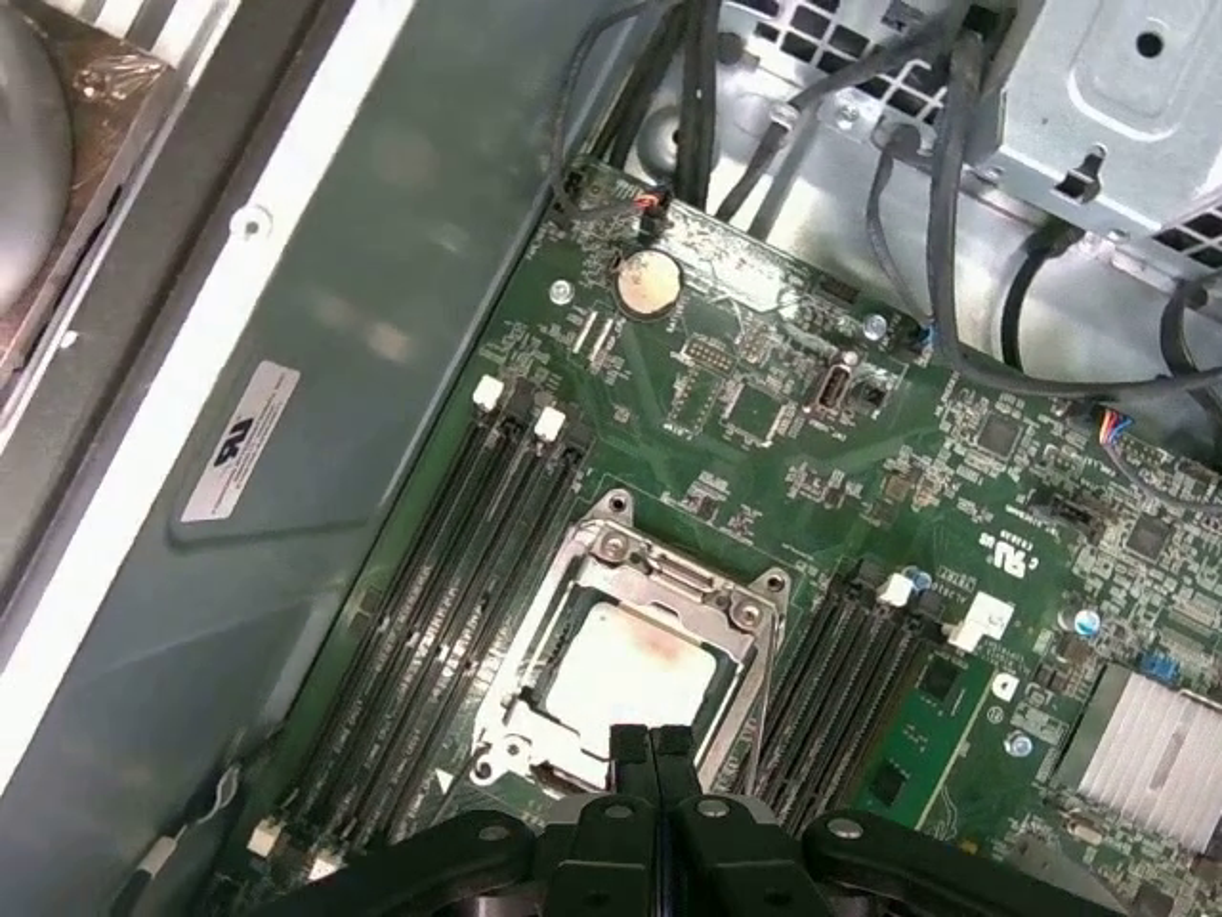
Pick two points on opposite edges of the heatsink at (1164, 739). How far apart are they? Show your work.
Real size: about 4.3 cm
Edges: (1126, 820), (1187, 692)
Apparent size = sqrt((1187 - 1126)^2 + (820 - 692)^2) = 142 px
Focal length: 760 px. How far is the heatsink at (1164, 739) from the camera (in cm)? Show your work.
Depth = focal length * real size / apparent size = 760 * 4.3 / 142 = 23.0 cm
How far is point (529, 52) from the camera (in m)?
0.17
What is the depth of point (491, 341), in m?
0.24
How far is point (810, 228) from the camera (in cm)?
25.8
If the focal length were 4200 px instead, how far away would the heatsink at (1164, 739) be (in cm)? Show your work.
Depth = focal length * real size / apparent size = 4200 * 4.3 / 142 = 127.2 cm
